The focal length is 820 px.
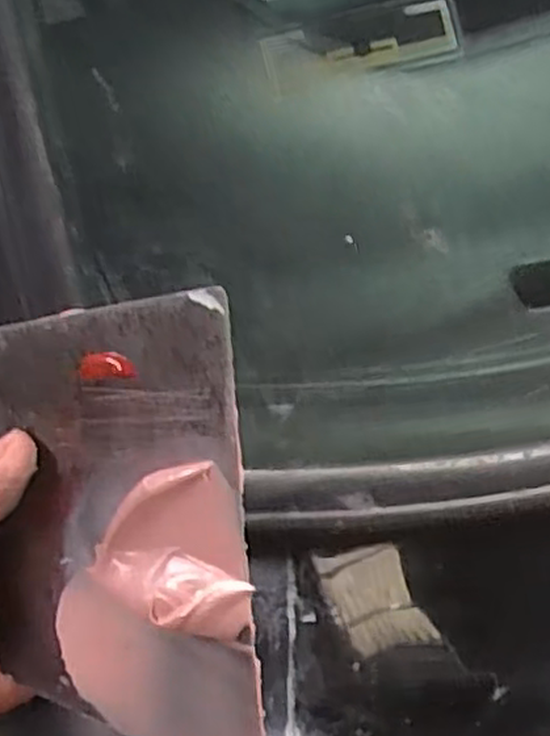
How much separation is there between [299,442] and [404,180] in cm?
14.0

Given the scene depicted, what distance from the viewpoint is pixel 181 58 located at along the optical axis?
1.327ft

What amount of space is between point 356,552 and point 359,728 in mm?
69

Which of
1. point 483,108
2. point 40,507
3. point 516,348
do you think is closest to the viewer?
point 40,507

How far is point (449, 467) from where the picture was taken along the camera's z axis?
317 millimetres

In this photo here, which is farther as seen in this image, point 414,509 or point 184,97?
point 184,97

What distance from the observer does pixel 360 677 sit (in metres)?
0.319

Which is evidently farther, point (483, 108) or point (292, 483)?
point (483, 108)

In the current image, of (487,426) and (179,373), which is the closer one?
(179,373)

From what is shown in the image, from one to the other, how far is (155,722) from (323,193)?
22.7 centimetres

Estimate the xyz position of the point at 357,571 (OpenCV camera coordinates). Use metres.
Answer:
(0.032, 0.077, 0.314)

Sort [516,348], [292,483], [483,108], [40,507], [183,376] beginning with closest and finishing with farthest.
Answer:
[183,376] → [40,507] → [292,483] → [516,348] → [483,108]

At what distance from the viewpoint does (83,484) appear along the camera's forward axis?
23.4 cm

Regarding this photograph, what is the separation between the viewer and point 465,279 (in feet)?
1.201

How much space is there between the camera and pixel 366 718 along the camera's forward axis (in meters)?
0.319

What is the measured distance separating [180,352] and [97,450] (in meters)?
0.042

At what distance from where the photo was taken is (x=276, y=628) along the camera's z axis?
31.4 cm

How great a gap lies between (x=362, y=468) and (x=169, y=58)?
0.747ft

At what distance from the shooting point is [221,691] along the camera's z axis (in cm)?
23.4

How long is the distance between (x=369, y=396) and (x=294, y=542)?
71 millimetres

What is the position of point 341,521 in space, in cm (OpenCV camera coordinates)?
(2.5, 5.7, 30.8)

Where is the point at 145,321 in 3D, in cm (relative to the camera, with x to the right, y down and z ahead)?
(-3.3, -1.2, 21.1)

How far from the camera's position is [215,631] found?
22.1 centimetres
